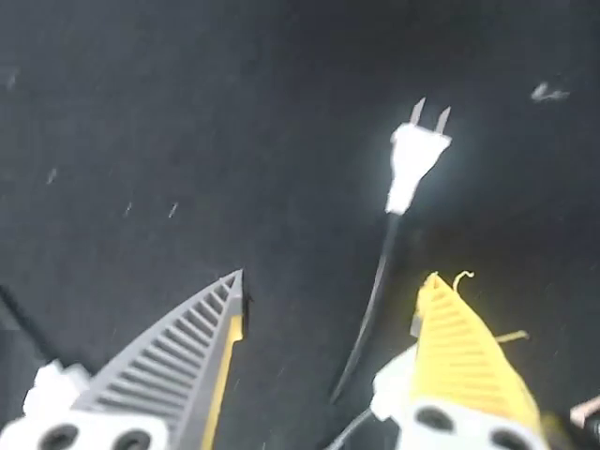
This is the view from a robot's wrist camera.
Operator: Estimate the distance between the camera and the spot at pixel [264, 408].
Robot: roughly 24 centimeters
Operator: How much is the distance from the spot at pixel [503, 37] to the spot at pixel [480, 150]?
Robot: roughly 5 centimeters
Operator: depth of the spot at pixel [503, 37] relative to the spot at pixel [457, 344], how much more
Robot: roughly 10 centimeters
Operator: How far into the scene is the two-prong plug at [412, 158], counting from the camera?
Robot: roughly 21 centimeters
